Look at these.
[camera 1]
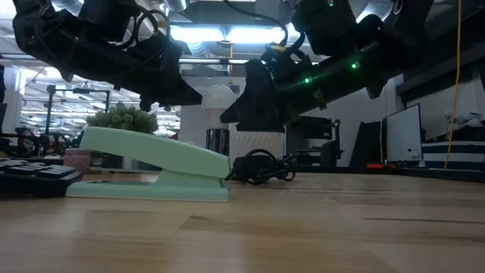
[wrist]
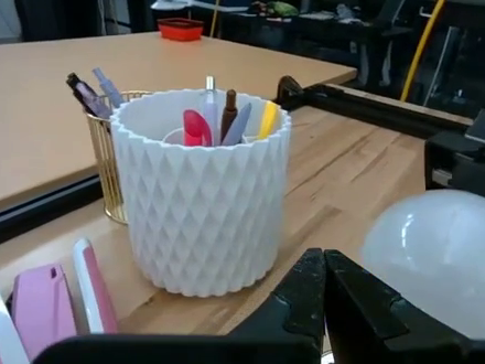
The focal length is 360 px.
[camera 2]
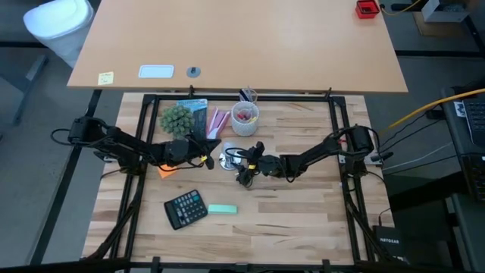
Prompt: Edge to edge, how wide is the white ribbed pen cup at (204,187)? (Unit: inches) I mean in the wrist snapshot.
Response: 4 inches

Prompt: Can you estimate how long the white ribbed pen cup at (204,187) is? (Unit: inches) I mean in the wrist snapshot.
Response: 6 inches

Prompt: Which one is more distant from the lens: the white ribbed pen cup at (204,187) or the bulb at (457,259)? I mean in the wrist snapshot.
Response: the white ribbed pen cup

